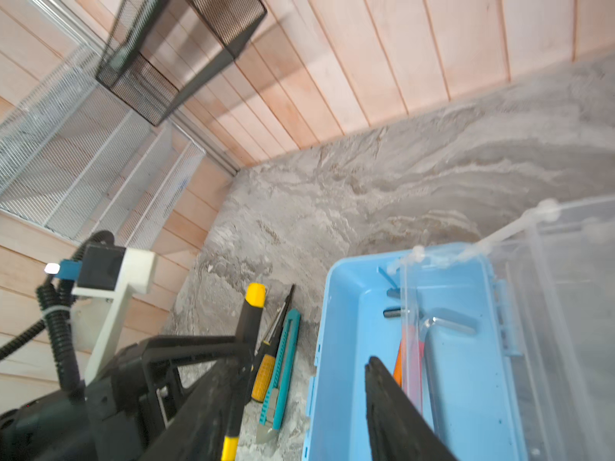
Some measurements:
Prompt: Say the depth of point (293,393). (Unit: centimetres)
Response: 34.3cm

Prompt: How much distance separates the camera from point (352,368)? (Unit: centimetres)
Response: 30.3cm

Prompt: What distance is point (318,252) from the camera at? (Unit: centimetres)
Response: 43.5cm

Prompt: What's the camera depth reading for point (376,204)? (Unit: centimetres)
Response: 41.0cm

